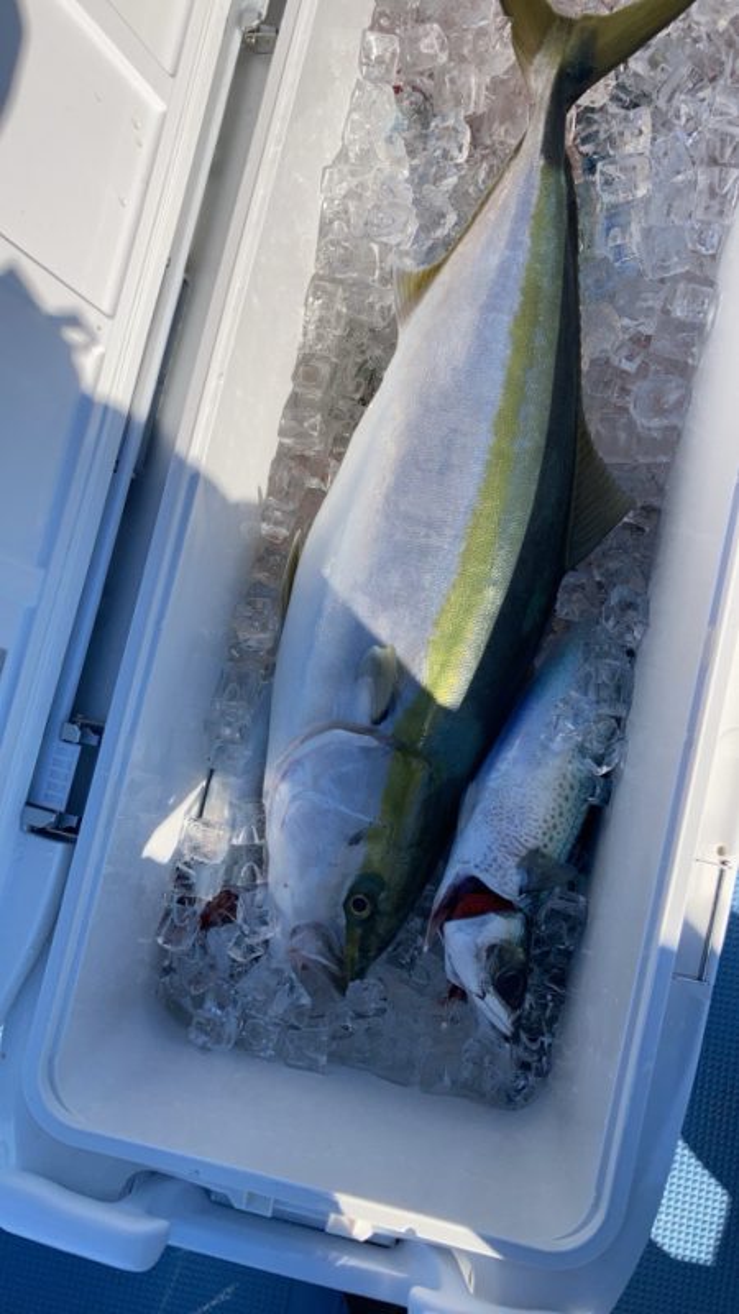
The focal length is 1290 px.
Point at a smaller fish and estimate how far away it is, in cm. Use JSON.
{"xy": [518, 833], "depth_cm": 98.8}
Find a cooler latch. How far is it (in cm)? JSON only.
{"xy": [63, 781], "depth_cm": 93.0}
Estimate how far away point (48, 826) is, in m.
0.927
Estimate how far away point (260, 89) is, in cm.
102.7
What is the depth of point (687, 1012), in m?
0.840
